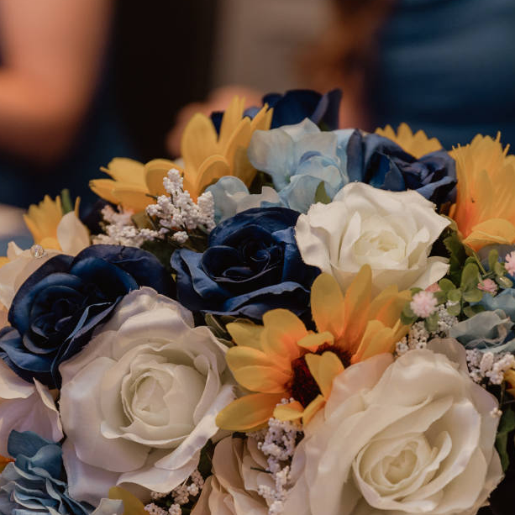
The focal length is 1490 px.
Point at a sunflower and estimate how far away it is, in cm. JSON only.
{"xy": [307, 354], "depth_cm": 67.2}
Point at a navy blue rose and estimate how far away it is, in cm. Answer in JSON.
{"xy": [71, 305], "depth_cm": 71.1}
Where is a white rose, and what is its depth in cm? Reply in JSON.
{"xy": [391, 459], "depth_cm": 66.0}
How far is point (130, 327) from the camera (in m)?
0.697
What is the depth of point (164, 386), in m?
0.692
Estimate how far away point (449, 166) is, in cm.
76.4
